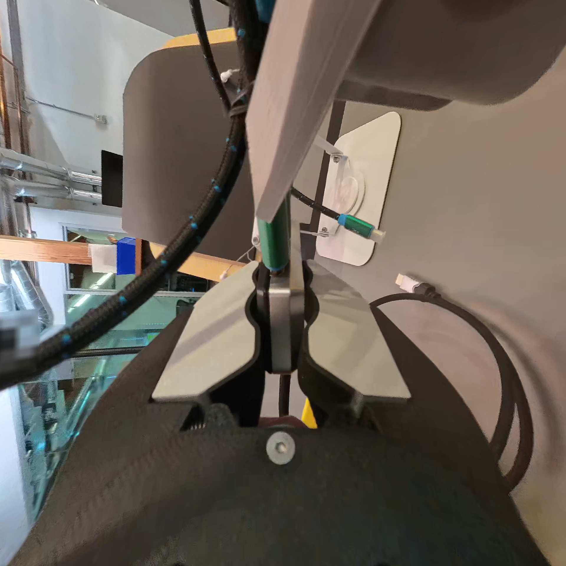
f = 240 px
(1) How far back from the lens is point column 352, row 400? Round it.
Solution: Approximately 0.06m.
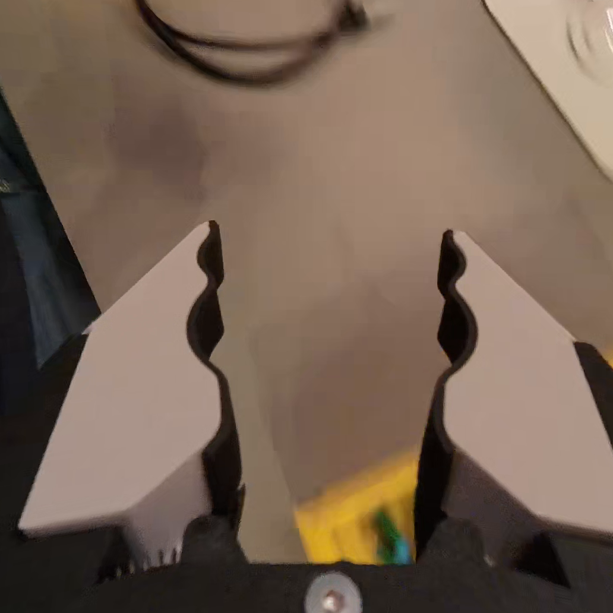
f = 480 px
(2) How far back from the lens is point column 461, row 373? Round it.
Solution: Approximately 0.08m.
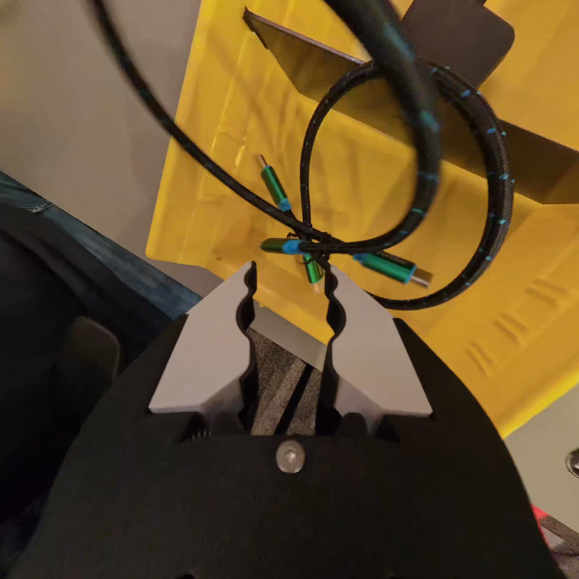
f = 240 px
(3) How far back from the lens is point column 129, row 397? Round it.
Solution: Approximately 0.06m.
